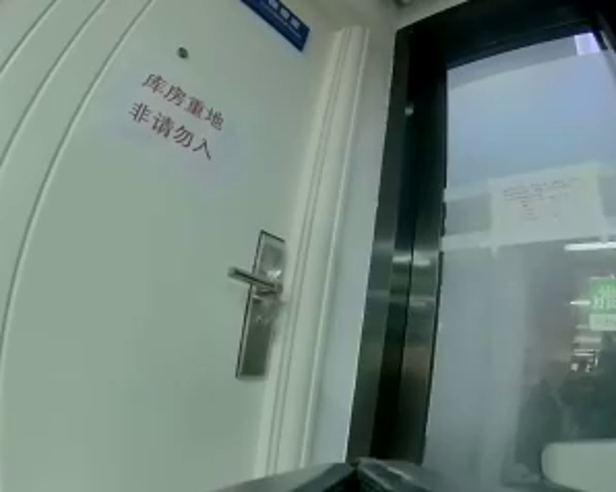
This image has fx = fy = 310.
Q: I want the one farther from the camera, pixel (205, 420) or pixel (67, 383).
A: Pixel (205, 420)
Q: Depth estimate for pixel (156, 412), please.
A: Roughly 50 centimeters
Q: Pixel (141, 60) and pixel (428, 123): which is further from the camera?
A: Pixel (428, 123)
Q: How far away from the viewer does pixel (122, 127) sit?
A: Roughly 55 centimeters
